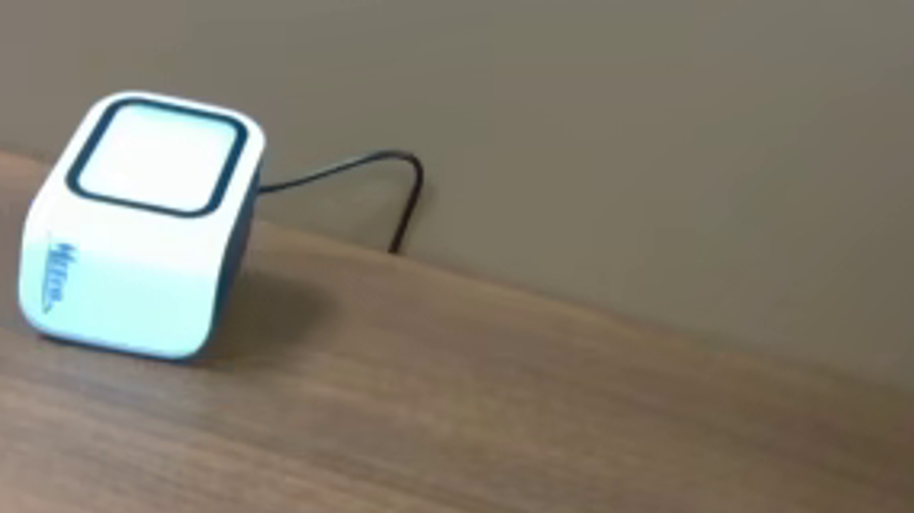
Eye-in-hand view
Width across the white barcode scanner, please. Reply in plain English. The breadth of the white barcode scanner is about 3.7 inches.
